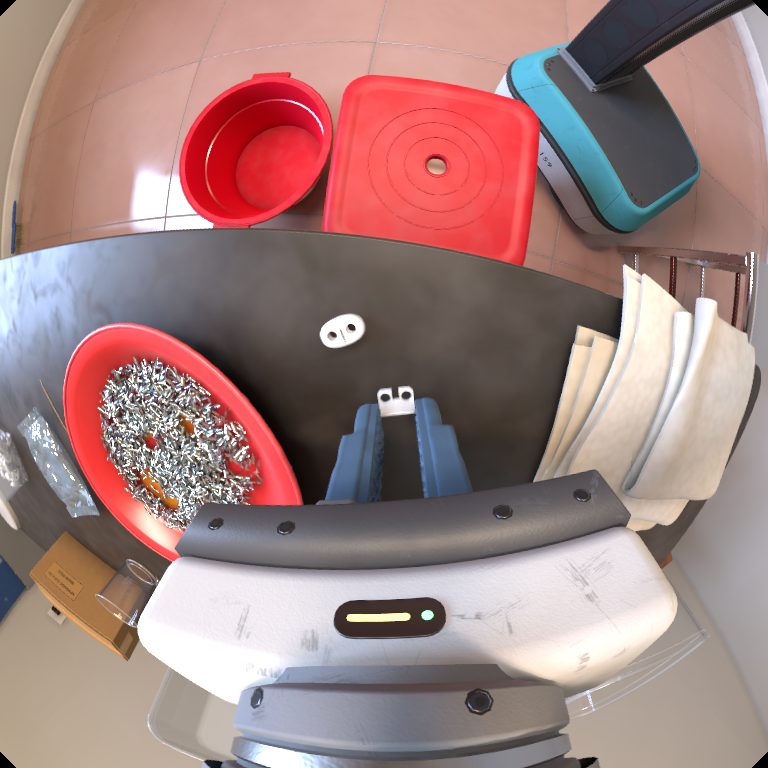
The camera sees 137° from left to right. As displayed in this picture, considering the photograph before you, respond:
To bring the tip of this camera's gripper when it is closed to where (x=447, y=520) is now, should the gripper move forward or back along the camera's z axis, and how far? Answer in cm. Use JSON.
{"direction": "back", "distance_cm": 9.7}

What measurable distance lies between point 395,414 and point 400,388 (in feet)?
0.044

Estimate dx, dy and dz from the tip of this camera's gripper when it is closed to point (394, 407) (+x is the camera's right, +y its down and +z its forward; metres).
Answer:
(-0.002, -0.006, -0.006)

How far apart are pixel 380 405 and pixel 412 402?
1.6cm

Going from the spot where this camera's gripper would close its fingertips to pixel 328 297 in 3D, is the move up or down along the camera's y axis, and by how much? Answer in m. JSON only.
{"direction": "up", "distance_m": 0.062}

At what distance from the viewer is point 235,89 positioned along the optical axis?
1.556 feet

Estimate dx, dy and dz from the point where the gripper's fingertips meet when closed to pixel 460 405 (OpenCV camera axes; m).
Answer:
(0.035, -0.005, 0.013)

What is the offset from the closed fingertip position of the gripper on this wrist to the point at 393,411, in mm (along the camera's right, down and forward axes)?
(-3, -4, -5)

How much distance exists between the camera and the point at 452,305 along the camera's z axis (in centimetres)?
15.6

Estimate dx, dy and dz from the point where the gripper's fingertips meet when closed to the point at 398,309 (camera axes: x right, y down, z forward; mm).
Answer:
(0, -55, -4)

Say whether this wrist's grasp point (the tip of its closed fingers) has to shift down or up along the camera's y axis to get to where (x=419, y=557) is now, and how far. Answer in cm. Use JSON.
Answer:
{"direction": "down", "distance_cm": 1.7}

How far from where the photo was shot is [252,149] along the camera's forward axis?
0.696 metres

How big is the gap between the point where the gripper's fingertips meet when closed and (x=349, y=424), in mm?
35

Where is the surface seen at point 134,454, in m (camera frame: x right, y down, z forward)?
(-0.191, 0.054, 0.189)

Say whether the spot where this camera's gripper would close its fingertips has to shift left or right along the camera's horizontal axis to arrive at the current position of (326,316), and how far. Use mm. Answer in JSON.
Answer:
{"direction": "left", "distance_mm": 37}

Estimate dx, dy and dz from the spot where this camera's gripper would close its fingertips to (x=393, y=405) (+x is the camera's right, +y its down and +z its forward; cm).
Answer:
(-0.3, -0.7, -0.6)

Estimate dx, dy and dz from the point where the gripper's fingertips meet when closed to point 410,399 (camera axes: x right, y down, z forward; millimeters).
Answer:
(5, -10, -8)

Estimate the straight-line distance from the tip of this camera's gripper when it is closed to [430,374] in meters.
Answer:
0.029

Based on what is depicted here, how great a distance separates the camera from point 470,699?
25 mm

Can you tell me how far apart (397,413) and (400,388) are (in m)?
0.013
